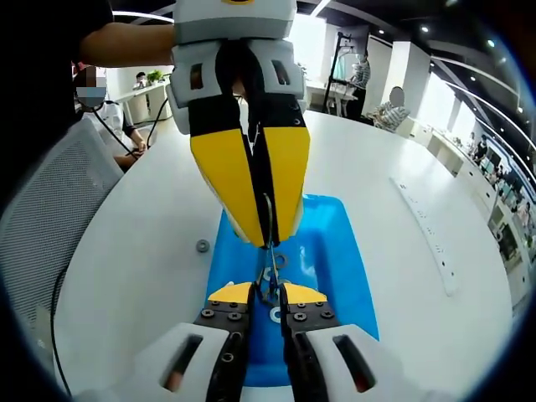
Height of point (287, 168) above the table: 13.2cm
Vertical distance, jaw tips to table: 3.8cm
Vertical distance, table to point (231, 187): 12.9cm
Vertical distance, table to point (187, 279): 0.0cm
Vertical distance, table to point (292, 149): 13.8cm
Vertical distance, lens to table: 17.0cm
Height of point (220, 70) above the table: 16.8cm
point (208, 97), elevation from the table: 15.5cm
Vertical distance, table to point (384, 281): 0.0cm
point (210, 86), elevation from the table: 16.0cm
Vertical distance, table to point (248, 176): 13.2cm
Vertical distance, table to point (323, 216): 2.9cm
